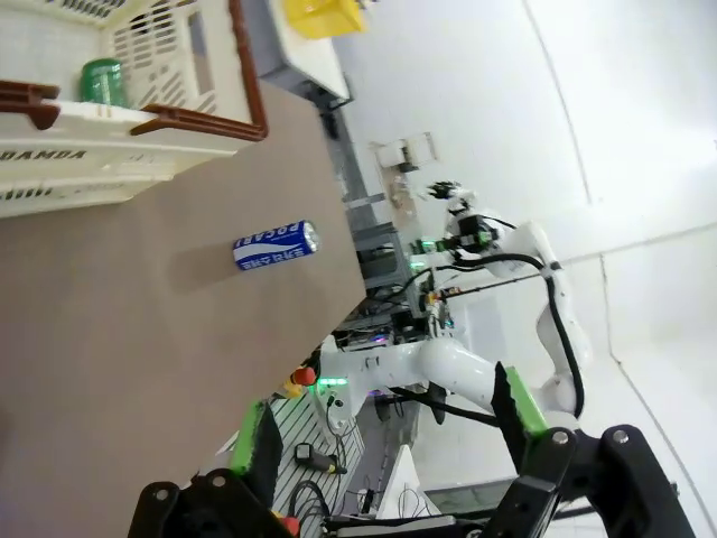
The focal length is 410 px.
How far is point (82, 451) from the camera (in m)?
0.30
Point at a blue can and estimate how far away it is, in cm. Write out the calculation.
Pixel: (277, 247)
Edge pixels: (271, 230), (280, 261)
Span in the image = sqrt((280 - 271)^2 + (261 - 230)^2) = 32 px
Physical span ≈ 4.9 cm
Depth = focal length * physical span / span in the image = 410 * 4.9 / 32 = 62.8 cm
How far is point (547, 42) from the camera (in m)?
2.99
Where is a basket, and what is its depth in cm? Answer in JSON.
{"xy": [80, 156], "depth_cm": 22.3}
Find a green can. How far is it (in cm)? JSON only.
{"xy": [103, 82], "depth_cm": 34.2}
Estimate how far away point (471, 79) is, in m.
3.33
